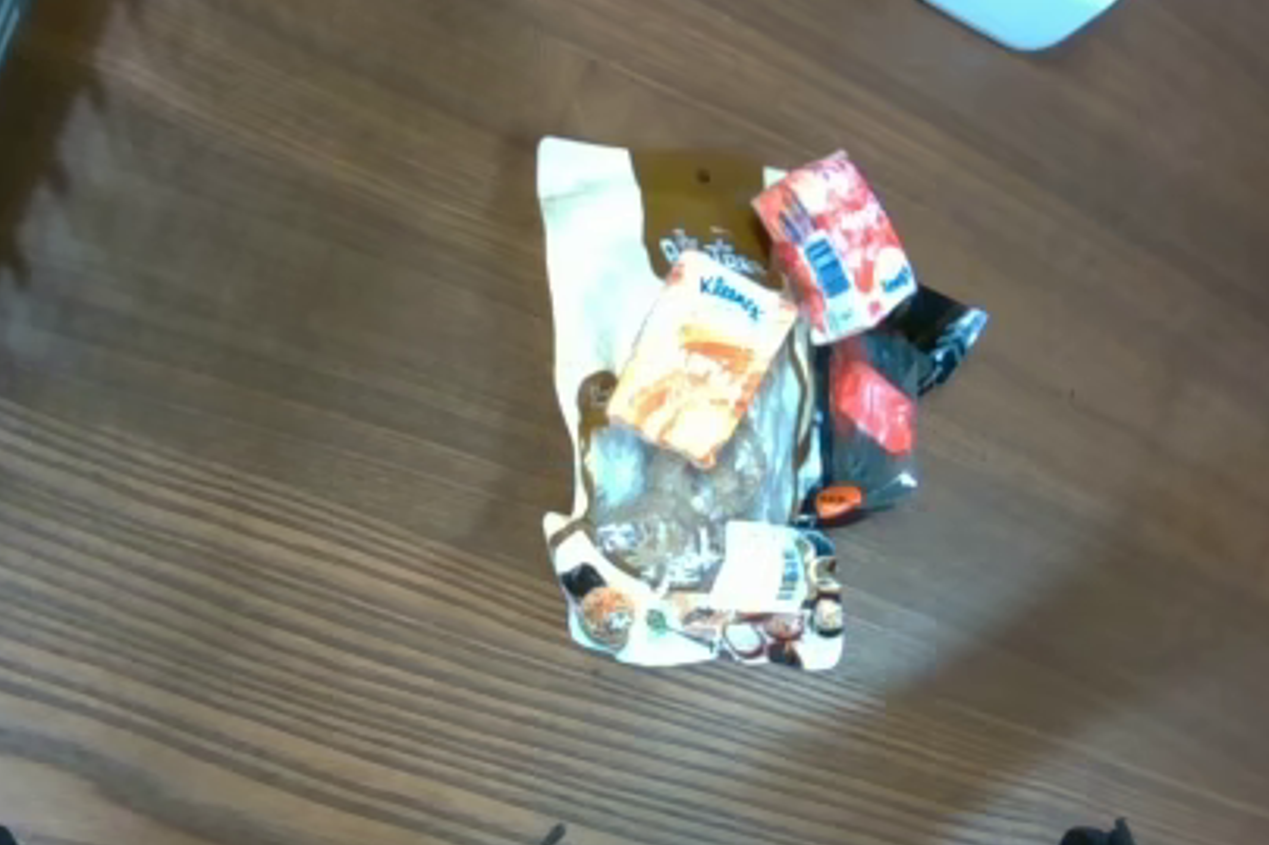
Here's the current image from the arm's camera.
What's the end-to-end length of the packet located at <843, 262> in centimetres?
At its longest, the packet located at <843, 262> measures roughly 7.4cm.
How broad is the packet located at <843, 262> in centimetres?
The width of the packet located at <843, 262> is 5.1cm.
